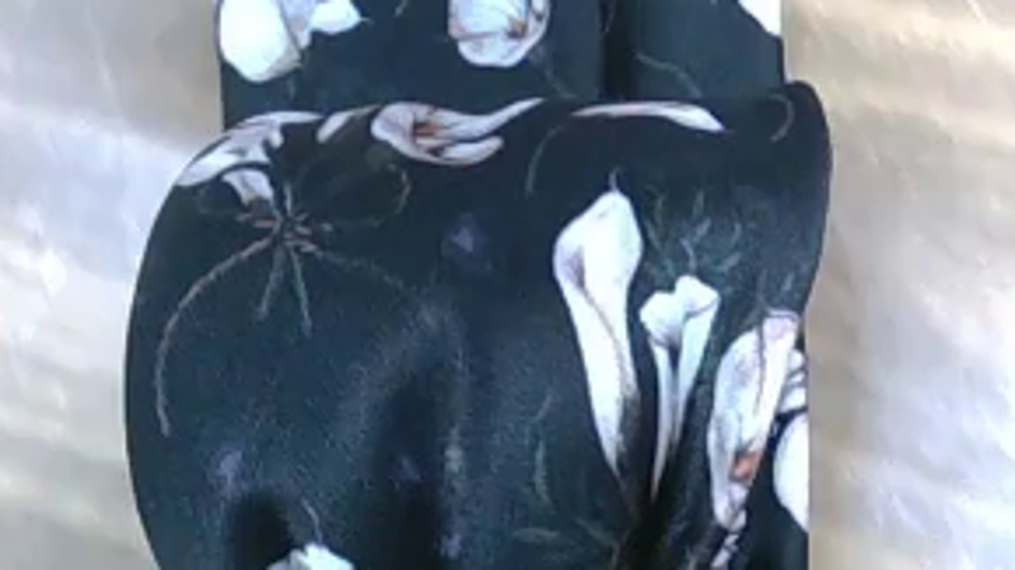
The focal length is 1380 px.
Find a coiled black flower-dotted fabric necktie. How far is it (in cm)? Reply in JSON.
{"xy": [463, 389], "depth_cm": 10.8}
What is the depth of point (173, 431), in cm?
10.8
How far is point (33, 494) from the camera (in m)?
0.17
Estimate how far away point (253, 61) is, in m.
0.16
